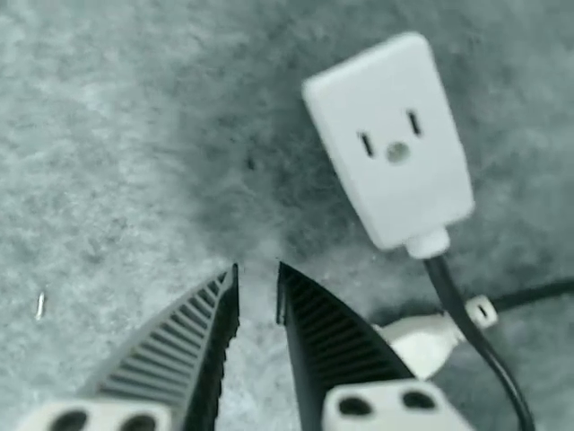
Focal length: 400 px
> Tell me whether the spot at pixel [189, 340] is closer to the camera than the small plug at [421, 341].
Yes.
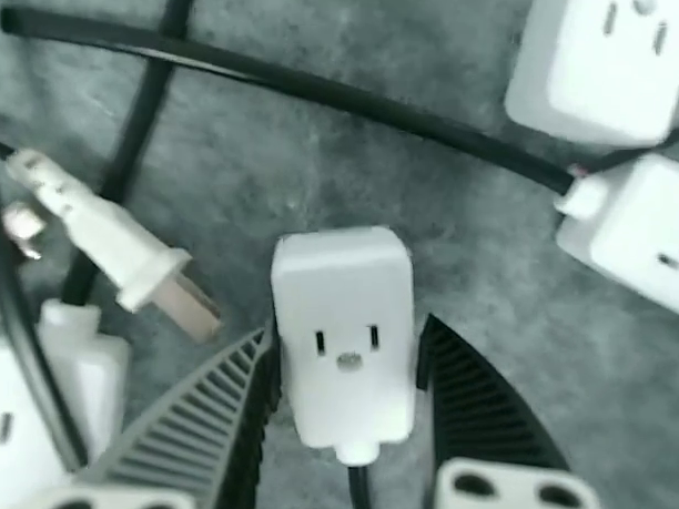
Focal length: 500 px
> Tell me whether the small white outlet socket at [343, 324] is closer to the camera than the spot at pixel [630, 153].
Yes.
